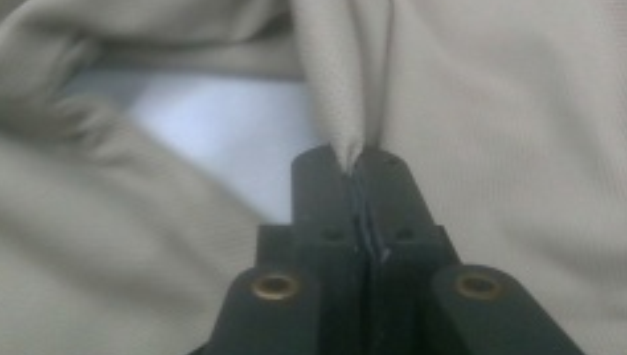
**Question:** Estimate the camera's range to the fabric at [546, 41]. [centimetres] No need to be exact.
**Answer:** ~14 cm

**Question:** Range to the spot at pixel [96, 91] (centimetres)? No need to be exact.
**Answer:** ~11 cm

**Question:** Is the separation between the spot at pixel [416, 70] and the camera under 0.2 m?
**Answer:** Yep

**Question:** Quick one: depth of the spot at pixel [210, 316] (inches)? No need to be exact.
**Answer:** ~4 in

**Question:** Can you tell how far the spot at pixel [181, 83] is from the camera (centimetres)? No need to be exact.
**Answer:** ~12 cm

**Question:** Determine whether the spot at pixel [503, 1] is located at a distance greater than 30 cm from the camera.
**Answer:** Nope

